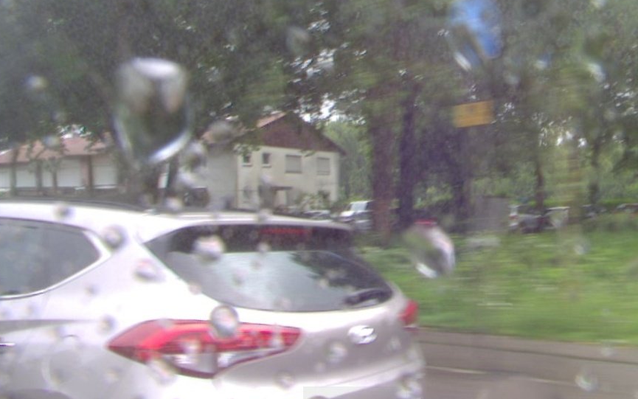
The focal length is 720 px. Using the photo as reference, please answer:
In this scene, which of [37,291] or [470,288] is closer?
[37,291]

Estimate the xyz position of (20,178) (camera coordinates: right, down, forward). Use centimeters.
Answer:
(-2806, -181, 7345)

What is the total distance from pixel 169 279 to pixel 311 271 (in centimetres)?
49

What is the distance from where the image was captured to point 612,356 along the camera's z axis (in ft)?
23.8

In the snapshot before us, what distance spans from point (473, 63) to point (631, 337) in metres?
3.71

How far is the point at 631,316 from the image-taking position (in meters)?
8.66

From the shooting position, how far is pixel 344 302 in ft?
8.56

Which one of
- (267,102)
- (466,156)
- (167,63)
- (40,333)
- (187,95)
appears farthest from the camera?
(187,95)

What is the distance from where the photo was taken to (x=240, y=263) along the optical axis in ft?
8.42

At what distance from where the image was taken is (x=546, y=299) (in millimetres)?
9507

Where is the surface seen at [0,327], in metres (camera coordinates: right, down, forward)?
(-1.25, 0.49, 3.06)

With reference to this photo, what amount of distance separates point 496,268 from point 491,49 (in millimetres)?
4208

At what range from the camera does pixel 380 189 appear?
64.7 feet

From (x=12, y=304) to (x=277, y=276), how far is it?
1.27 metres

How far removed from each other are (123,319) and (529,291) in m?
7.96

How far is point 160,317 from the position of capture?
2546 millimetres

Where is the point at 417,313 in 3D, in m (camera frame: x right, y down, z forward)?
(0.39, 0.43, 2.79)

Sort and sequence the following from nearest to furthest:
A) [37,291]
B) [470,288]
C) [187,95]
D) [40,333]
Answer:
[40,333], [37,291], [470,288], [187,95]

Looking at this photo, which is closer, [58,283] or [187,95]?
[58,283]

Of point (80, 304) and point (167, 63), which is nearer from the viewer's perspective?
point (80, 304)

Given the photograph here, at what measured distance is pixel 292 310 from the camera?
2.49 m

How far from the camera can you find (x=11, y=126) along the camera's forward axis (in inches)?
657

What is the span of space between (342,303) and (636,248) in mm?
21296
